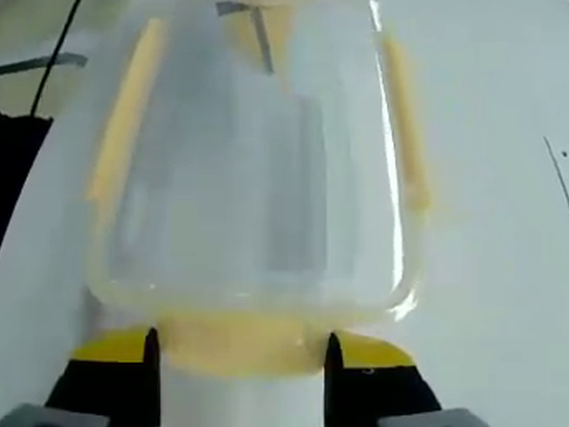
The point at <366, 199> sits 0.259 m from the camera.
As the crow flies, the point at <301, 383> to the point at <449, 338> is 0.115 m.
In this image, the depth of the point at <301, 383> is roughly 0.213 m.
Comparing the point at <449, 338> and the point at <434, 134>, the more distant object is the point at <434, 134>.
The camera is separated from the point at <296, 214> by 0.248 m.
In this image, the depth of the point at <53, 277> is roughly 0.226 m.
